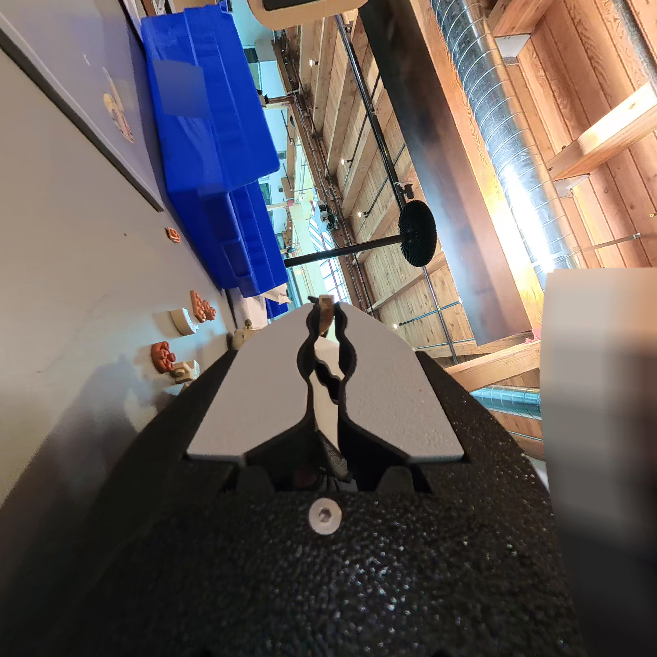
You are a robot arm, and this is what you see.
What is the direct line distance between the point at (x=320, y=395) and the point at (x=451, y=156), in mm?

2933 mm.

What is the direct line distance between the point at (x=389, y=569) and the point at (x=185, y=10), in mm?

523 mm.

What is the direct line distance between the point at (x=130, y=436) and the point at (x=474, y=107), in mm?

2692 mm.

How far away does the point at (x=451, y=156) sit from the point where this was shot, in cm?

241.1 cm.

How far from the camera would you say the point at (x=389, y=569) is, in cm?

4.3 cm.

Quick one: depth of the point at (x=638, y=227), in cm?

190.1 cm.

